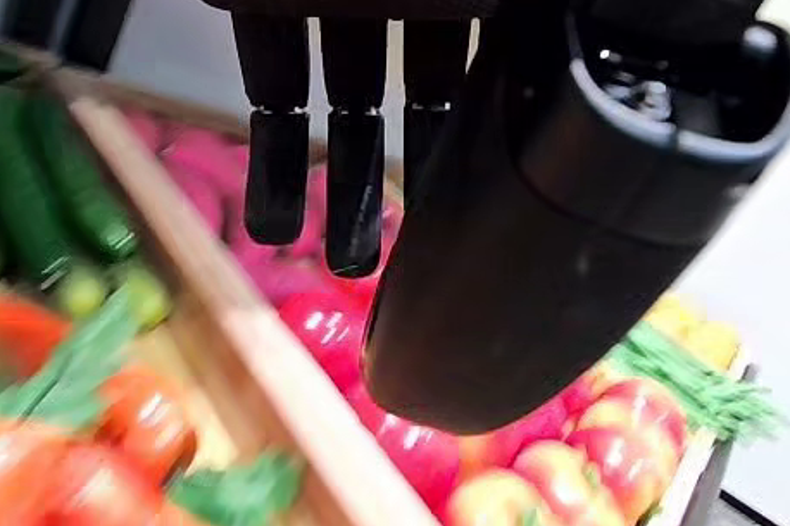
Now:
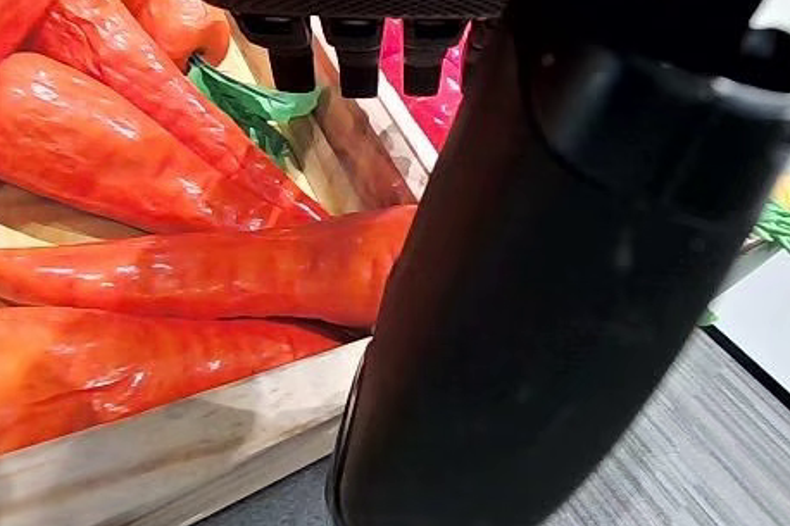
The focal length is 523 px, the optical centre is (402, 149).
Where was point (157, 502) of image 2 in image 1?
out of view
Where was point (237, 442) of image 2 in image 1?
out of view
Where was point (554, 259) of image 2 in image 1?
on the gripper
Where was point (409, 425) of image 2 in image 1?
on the gripper
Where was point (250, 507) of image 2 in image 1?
out of view
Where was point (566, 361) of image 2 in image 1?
on the gripper
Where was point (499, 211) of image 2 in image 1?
on the gripper
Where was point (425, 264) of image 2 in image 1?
on the gripper
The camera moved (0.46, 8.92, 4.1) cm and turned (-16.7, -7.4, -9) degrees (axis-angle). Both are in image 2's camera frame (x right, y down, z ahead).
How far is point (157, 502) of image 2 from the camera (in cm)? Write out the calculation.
In image 1: out of view, so can't triangulate
Depth by eye ≈ 9.3 cm
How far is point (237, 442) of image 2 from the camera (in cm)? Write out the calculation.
In image 1: out of view, so can't triangulate
Depth by eye ≈ 10.5 cm
